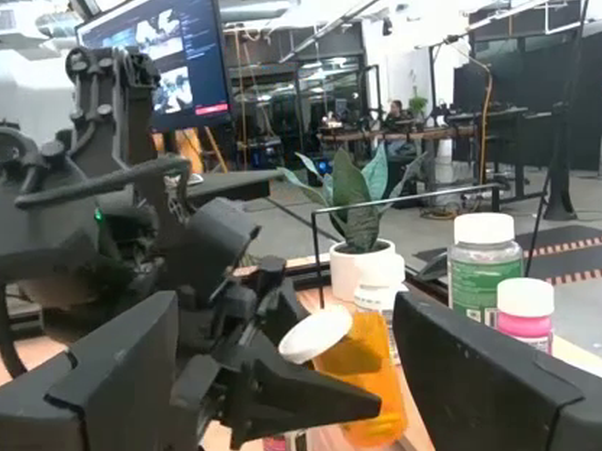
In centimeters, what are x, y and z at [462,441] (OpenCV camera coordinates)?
(2.7, 3.7, 8.2)

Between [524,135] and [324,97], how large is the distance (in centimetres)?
201.5

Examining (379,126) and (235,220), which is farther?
(379,126)

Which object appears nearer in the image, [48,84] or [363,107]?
[48,84]

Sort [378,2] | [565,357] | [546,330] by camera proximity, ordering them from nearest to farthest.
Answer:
[546,330]
[565,357]
[378,2]

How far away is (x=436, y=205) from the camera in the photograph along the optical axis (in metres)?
4.574

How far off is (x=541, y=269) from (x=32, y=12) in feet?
15.651

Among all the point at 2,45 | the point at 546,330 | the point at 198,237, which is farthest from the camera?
the point at 2,45

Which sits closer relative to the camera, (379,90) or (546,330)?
(546,330)

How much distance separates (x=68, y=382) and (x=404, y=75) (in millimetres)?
5334

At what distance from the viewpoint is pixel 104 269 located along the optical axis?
0.810 feet

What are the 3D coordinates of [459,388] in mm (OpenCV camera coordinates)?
(27, 28, 83)

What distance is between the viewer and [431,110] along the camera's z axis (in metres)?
4.708

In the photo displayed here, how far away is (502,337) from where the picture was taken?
8.3cm

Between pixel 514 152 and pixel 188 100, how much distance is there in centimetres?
334.6

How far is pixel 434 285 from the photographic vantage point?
0.694m

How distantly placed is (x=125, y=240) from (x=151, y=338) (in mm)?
226

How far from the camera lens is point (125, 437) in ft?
0.231

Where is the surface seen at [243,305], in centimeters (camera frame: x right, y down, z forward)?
(-3.4, 4.7, 27.2)

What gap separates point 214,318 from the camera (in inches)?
10.16

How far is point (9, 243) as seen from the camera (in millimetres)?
202

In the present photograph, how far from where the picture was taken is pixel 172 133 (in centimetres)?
123.1

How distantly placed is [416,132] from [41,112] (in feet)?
11.900
